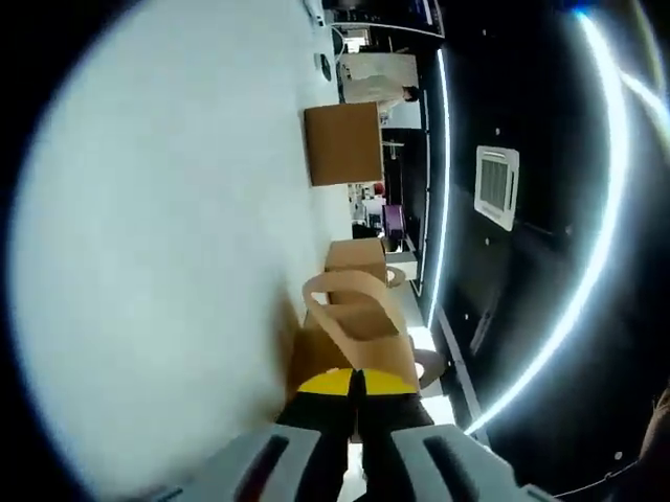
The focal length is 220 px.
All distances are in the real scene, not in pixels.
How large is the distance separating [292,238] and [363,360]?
103mm

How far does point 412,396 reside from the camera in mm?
73

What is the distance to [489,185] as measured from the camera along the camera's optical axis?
220.0cm

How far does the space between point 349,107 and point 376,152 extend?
6.2 cm

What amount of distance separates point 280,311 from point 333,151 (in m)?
0.185

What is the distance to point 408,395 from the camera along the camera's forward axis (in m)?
0.075

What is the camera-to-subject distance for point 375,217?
11.774 ft

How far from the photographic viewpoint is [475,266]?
10.627ft

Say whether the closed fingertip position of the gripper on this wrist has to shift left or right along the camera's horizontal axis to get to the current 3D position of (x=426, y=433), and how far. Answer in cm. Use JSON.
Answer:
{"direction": "right", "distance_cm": 2.6}

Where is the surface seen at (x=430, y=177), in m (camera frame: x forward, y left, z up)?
(4.541, -1.845, 2.119)

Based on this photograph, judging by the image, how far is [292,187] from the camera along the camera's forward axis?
16.7 centimetres

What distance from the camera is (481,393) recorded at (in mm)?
2994

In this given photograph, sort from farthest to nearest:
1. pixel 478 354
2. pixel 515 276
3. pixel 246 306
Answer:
pixel 478 354, pixel 515 276, pixel 246 306

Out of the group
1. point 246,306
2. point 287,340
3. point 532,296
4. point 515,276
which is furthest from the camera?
point 515,276

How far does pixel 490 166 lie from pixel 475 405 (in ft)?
12.906

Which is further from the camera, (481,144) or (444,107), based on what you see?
(444,107)

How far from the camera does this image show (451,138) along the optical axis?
2999mm

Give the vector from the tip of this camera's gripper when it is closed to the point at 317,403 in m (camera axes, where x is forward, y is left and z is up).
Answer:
(-0.050, 0.011, -0.002)

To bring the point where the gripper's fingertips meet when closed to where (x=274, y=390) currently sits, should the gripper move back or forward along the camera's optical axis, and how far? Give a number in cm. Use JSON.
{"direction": "back", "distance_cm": 2.0}

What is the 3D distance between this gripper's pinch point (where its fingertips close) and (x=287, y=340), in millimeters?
42

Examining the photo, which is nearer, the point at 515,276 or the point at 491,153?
the point at 491,153

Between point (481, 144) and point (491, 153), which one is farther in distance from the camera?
point (481, 144)

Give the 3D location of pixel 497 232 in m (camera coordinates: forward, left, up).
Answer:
(2.526, -2.031, 0.500)

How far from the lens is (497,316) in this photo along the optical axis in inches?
105.76

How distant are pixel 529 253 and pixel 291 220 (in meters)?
2.761

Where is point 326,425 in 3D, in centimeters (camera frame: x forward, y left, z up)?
(6.1, 0.8, -5.3)

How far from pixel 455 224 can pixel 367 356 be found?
4219 millimetres
